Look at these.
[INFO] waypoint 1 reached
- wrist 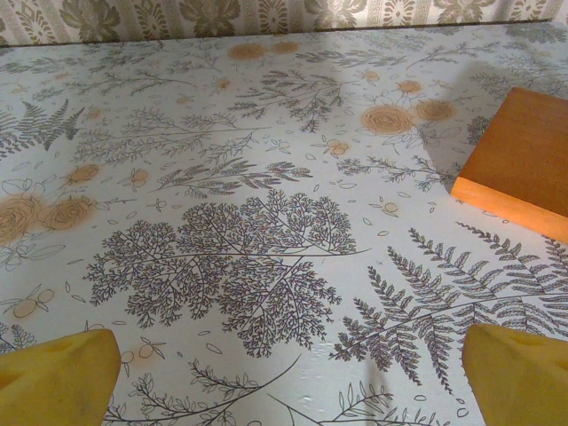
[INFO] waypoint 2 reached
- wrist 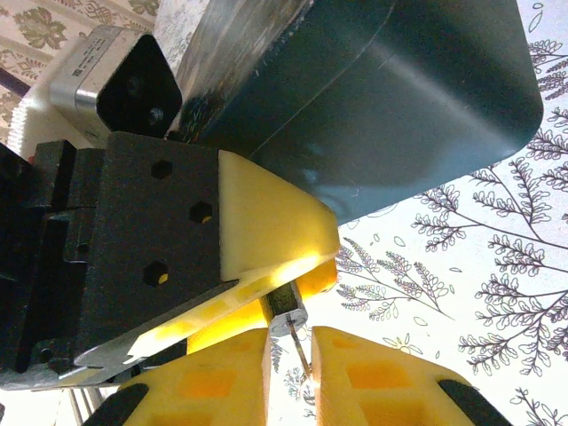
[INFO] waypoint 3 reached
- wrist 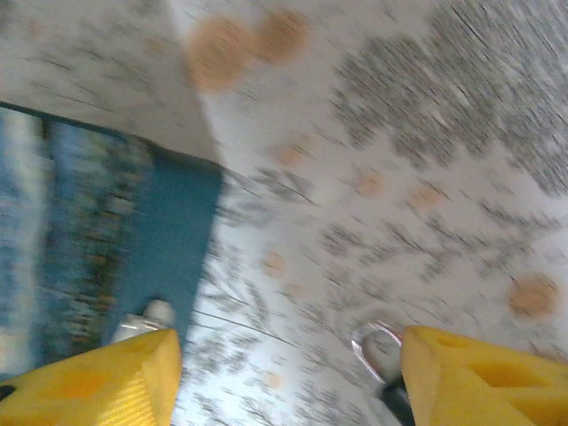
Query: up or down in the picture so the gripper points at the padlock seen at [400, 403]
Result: down
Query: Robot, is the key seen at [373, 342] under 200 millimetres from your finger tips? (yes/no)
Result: yes
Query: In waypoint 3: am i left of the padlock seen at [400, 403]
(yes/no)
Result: yes
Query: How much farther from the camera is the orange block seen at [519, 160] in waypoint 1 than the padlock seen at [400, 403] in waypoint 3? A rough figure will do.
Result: 40 millimetres
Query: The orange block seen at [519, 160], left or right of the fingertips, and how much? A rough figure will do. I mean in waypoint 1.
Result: right by 144 millimetres
